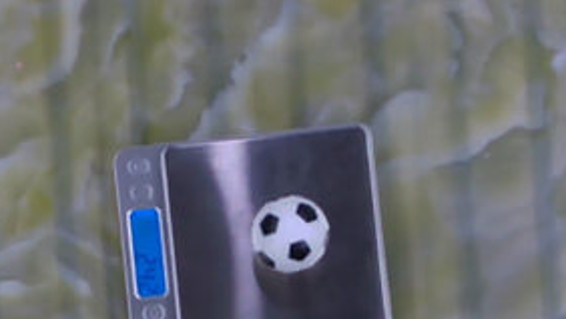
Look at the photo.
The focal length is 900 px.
width of the ball located at (290, 221) in scene (millimetres) ... 35
